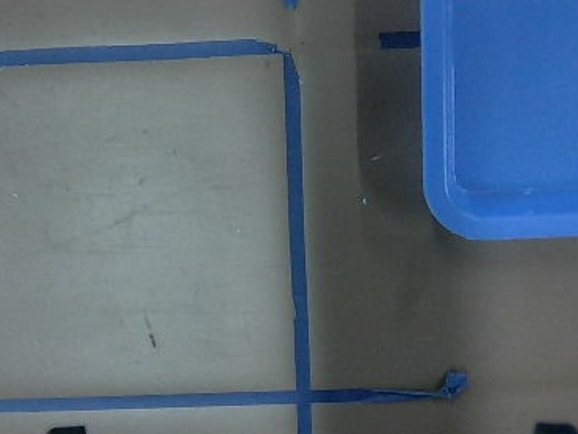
In this image, the depth of pixel 293,94 is roughly 0.464m.
Pixel 71,278 has a depth from the camera of 0.491m.
The picture puts pixel 248,154 at a depth of 0.473m.
